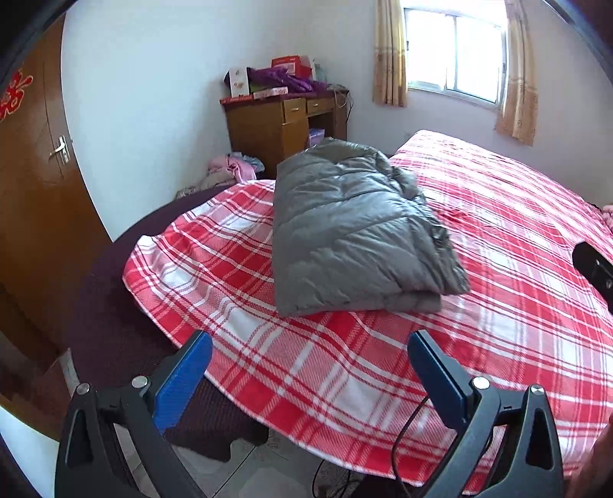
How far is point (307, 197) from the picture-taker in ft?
0.92

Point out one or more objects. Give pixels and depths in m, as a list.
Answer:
- grey jacket (356, 233): 0.222 m

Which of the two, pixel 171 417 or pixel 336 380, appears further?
pixel 336 380

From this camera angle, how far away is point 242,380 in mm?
218

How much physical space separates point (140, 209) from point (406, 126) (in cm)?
237.7

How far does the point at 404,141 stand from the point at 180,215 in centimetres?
227.1

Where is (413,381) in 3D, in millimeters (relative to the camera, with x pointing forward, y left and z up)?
(209, -113, -126)

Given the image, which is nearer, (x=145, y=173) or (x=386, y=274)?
(x=386, y=274)

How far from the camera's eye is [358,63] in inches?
65.55

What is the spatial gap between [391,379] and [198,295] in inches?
11.01

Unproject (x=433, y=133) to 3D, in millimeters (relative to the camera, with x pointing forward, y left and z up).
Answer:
(1149, -787, 807)

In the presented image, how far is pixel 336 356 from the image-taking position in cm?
23.2

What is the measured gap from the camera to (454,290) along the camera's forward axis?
0.728 ft

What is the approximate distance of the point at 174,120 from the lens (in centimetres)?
115.9

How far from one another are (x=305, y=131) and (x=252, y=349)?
68.44 inches

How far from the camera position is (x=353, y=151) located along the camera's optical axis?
14.72 inches

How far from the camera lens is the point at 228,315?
274mm

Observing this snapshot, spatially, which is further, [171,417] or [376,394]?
[376,394]
